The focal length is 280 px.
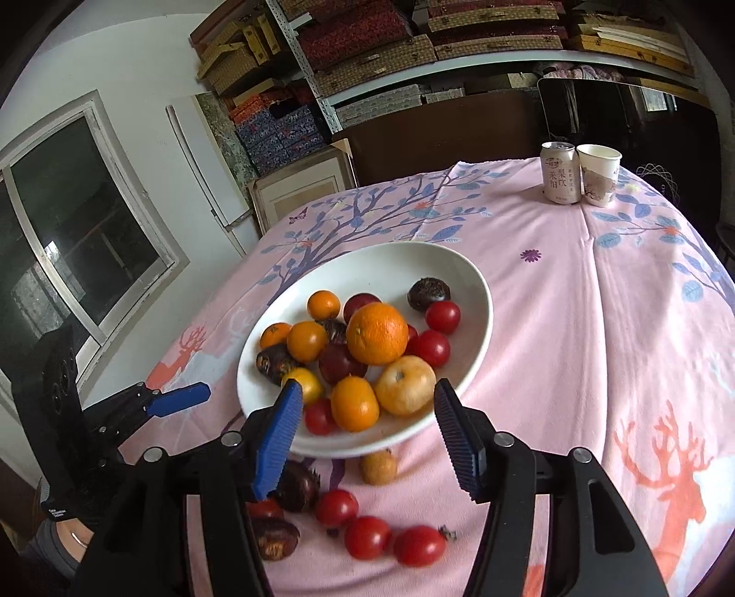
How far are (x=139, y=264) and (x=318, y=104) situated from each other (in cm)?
118.3

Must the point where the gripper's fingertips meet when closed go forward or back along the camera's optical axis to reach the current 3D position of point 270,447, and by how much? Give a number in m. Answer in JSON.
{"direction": "back", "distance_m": 0.052}

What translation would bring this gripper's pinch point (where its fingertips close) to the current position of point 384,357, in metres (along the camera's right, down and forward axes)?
(0.009, -0.005, 0.068)

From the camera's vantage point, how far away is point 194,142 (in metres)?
1.08

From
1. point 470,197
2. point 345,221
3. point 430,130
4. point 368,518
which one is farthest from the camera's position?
point 430,130

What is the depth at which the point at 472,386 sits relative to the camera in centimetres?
20.4

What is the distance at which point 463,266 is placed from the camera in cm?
26.0

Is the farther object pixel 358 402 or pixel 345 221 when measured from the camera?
pixel 345 221

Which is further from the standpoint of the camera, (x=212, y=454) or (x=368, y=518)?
(x=368, y=518)

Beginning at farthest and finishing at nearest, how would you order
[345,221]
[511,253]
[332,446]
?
[345,221] → [511,253] → [332,446]

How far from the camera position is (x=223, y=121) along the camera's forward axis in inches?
47.25

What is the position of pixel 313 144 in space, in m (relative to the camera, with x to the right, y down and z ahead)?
(-0.286, -0.869, 1.259)

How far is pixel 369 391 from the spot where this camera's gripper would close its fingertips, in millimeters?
67

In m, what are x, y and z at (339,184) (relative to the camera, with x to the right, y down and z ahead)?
(-0.140, -0.596, 1.217)

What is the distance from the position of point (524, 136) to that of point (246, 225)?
149.2cm

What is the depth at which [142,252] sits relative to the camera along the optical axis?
104.9 cm

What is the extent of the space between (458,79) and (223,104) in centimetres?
130.4

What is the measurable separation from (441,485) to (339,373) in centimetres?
11.4

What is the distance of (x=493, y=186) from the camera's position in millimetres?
441

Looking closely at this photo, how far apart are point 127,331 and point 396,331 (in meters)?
1.29

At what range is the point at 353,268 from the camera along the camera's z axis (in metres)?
0.35

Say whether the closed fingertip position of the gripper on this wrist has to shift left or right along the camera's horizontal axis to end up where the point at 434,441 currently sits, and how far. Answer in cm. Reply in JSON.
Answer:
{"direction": "right", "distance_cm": 4.6}

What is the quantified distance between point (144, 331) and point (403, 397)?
1.29 metres

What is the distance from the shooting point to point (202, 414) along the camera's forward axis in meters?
0.29

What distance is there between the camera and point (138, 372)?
91.6cm

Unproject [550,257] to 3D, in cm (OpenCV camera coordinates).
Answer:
(20.5, -6.3, 26.9)

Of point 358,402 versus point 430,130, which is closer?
point 358,402
